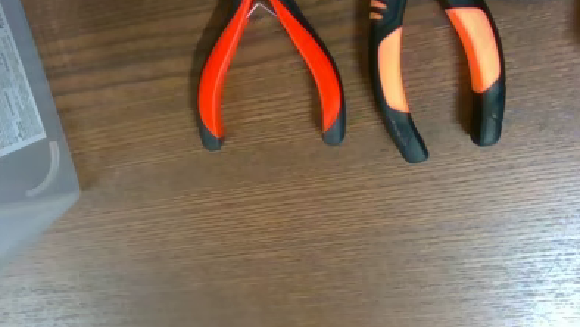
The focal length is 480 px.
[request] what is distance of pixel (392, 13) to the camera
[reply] 21.1 centimetres.
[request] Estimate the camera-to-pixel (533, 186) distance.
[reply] 24.2 centimetres.
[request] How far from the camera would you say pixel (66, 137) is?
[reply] 26.0 centimetres.
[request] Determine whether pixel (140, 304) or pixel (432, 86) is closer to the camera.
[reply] Pixel (432, 86).
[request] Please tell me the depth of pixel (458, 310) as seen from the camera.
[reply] 26.5 centimetres.
